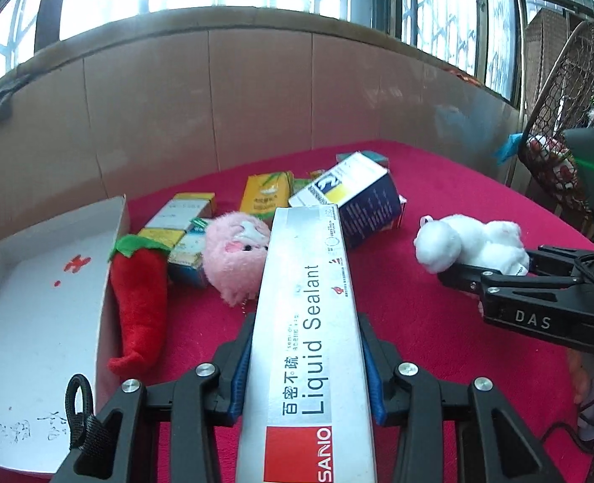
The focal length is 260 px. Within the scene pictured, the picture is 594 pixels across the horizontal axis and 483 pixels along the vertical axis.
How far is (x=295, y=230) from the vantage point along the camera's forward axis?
6.00 inches

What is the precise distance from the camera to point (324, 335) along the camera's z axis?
94 mm

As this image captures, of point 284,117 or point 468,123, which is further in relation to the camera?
point 468,123

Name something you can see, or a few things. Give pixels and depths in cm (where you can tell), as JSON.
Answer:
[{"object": "white tray", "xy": [35, 305]}, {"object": "red counter", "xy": [456, 338], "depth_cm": 15.6}, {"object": "Liquid Sealant box", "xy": [309, 347], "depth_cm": 9.0}]

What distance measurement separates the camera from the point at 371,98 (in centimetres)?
52.3

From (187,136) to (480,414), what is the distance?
1.465 feet

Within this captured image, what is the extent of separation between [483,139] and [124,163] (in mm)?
1453

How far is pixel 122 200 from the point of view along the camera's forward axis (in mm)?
271

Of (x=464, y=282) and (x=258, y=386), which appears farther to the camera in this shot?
(x=464, y=282)

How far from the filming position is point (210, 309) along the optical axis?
0.186 m

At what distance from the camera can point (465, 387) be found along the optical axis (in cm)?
6.3

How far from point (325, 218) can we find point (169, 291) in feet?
0.471

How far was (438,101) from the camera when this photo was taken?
662 mm

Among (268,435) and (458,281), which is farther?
(458,281)

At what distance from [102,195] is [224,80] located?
266 millimetres

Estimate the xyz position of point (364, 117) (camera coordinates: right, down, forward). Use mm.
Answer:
(153, -290, 540)

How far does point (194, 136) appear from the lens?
1.220 ft

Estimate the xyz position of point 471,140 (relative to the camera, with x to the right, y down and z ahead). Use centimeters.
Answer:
(78.4, -47.0, 91.7)
